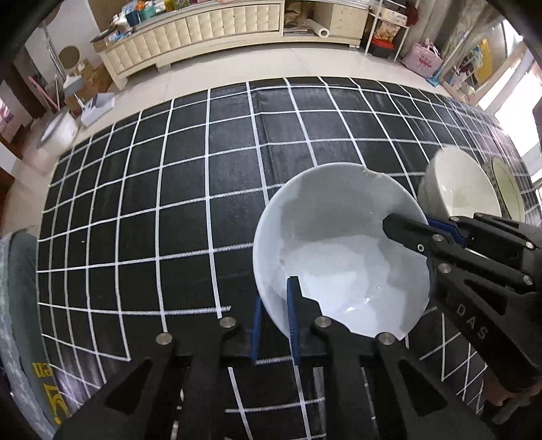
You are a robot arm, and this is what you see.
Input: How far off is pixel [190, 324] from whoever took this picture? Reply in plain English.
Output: The depth is 5.6 inches.
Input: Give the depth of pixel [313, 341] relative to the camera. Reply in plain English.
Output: It's about 2.7 inches away.
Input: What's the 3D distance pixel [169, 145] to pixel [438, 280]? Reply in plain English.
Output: About 9.9 inches, straight-line.
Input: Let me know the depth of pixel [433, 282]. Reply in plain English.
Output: Looks like 3.0 inches.
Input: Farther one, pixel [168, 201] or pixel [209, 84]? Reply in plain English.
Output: Pixel [209, 84] is the farther one.
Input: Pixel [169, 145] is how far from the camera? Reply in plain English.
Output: Roughly 7.6 inches.
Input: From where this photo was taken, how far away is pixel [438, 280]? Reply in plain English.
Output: It's about 2.8 inches away.
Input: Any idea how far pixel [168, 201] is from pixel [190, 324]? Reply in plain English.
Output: 4.3 inches or so.
